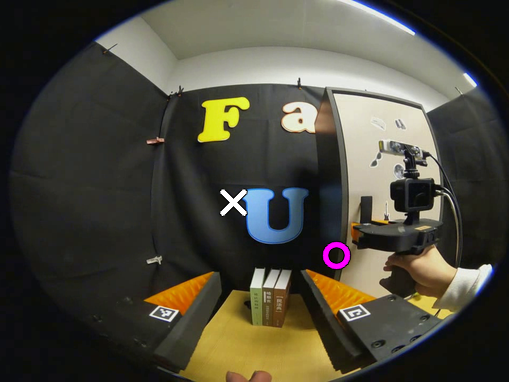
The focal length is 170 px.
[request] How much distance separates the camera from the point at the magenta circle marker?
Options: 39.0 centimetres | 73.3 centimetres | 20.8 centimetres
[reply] 39.0 centimetres
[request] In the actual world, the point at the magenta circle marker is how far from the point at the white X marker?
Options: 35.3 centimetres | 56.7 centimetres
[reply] 56.7 centimetres
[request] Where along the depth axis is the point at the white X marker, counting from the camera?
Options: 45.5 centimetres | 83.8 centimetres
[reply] 83.8 centimetres
